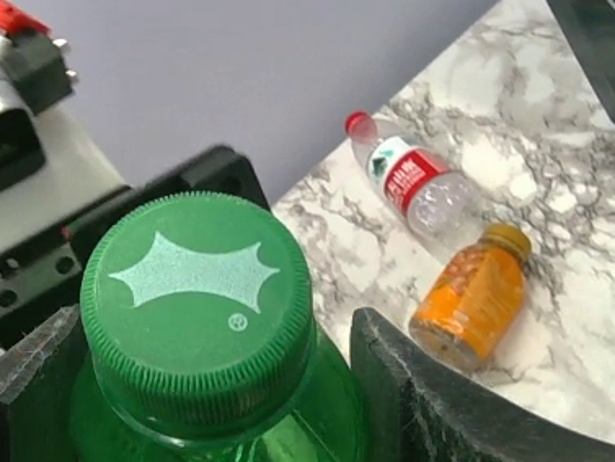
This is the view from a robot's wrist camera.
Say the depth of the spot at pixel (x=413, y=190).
about 23.4 in

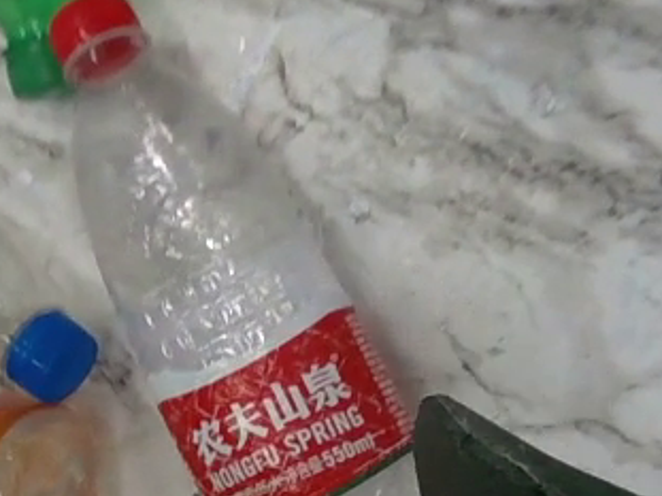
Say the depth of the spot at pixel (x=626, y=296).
about 10.5 in

